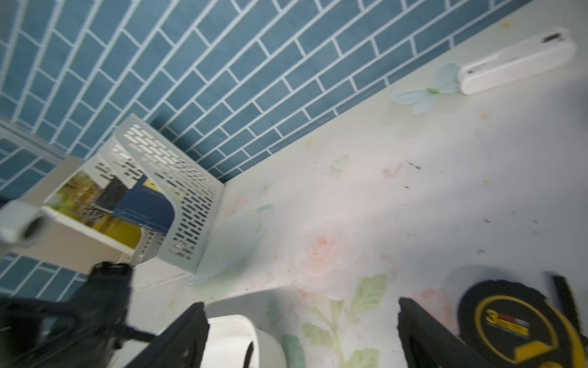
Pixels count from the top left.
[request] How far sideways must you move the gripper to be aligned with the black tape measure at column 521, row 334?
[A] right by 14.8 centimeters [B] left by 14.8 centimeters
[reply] [A]
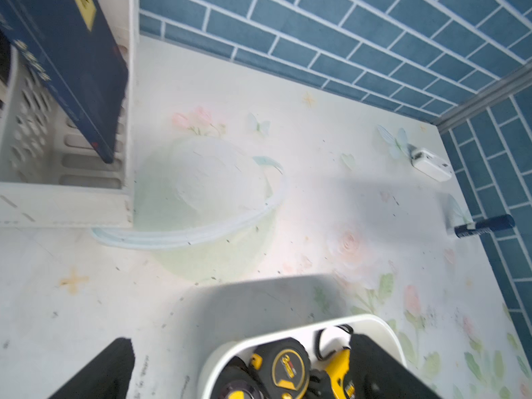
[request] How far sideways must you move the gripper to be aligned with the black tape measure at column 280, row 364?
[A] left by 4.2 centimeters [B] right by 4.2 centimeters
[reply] [B]
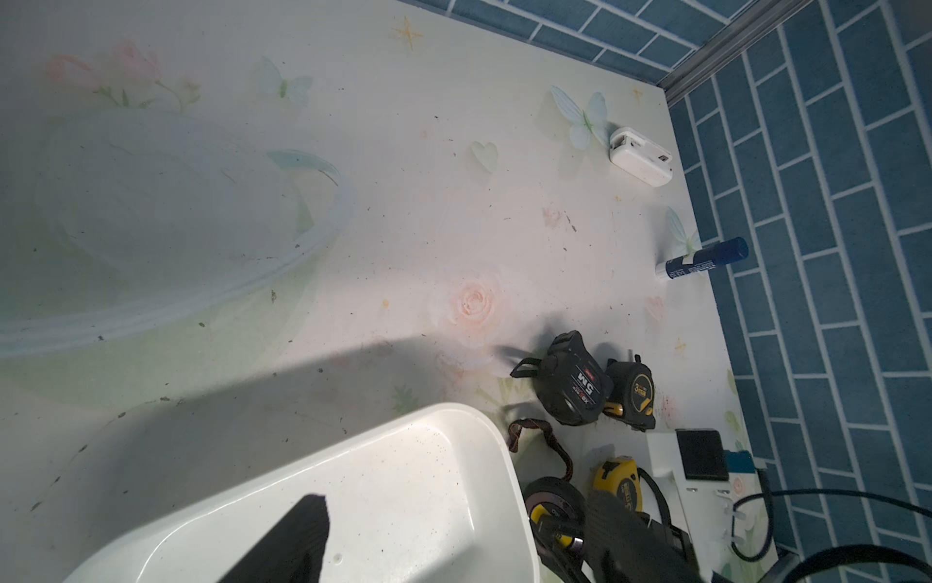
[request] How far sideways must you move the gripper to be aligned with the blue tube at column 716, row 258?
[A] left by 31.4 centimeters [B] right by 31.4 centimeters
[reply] [B]
